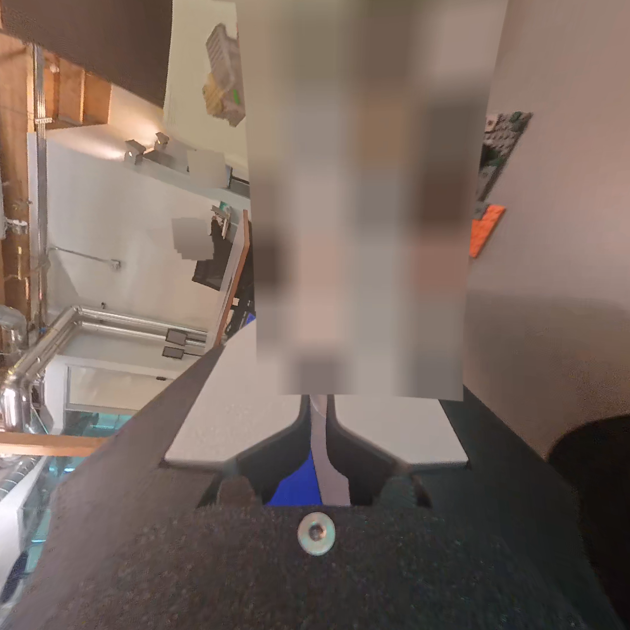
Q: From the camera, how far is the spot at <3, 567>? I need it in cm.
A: The depth of the spot at <3, 567> is 491 cm.
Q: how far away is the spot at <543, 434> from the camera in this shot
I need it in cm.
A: Measured from the camera, the spot at <543, 434> is 20 cm away.
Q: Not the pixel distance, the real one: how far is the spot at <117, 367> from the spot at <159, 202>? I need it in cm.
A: The estimated distance from the spot at <159, 202> to the spot at <117, 367> is 257 cm.
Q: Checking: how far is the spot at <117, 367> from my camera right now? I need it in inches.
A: The range from the camera to the spot at <117, 367> is 193 in.
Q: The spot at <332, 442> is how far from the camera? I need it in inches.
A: The spot at <332, 442> appears at a camera distance of 3 in.
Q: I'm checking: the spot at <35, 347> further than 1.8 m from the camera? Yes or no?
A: yes
